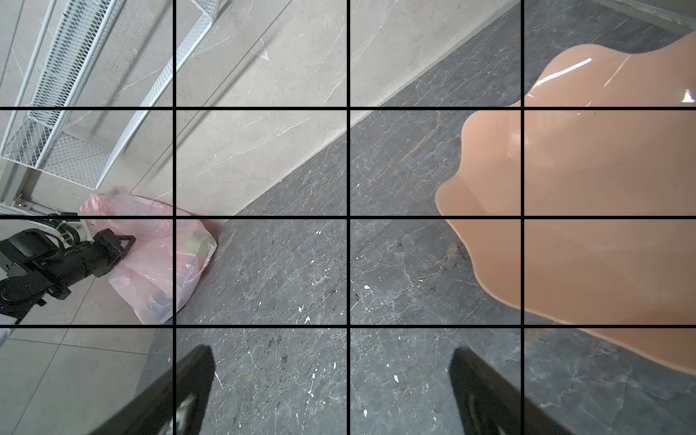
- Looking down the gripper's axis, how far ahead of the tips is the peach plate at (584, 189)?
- 15.5 centimeters
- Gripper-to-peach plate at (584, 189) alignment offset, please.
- right 24.3 centimeters / up 0.6 centimeters
